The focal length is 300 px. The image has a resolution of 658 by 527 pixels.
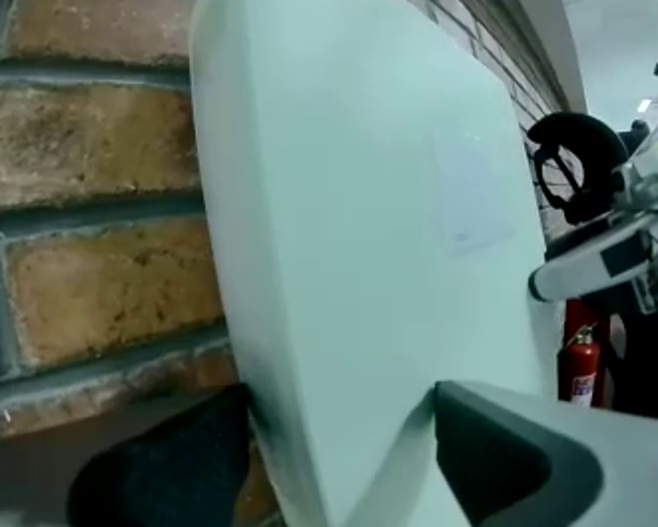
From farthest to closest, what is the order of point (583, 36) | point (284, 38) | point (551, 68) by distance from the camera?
1. point (583, 36)
2. point (551, 68)
3. point (284, 38)

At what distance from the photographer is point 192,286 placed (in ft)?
0.39

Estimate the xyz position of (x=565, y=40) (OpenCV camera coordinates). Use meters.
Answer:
(0.707, -0.644, 0.601)

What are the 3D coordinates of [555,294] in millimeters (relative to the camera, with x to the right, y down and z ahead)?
(141, 22, 162)

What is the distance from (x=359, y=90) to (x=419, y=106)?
2.9 centimetres

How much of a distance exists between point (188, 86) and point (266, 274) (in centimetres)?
10.4

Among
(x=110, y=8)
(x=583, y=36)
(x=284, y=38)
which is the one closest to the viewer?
(x=284, y=38)

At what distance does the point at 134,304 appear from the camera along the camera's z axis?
10.5cm

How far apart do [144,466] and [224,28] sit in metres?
0.10

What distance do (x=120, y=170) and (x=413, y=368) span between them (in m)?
0.12

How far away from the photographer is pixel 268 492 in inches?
5.65

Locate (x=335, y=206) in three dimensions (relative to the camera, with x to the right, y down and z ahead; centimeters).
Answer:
(0.2, -1.4, 7.0)

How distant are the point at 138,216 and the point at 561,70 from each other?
1.38m

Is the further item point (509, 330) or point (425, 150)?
point (509, 330)

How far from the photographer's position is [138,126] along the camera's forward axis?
3.94 inches

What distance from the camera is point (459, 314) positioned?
10.2cm

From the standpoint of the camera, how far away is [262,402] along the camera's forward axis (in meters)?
0.08

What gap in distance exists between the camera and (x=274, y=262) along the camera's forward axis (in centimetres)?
6.2

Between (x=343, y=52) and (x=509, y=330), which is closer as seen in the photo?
(x=343, y=52)

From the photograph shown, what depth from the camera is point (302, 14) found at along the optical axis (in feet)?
0.21

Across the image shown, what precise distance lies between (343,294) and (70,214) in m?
0.10

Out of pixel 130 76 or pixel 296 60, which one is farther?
pixel 130 76

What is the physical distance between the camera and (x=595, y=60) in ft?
7.40
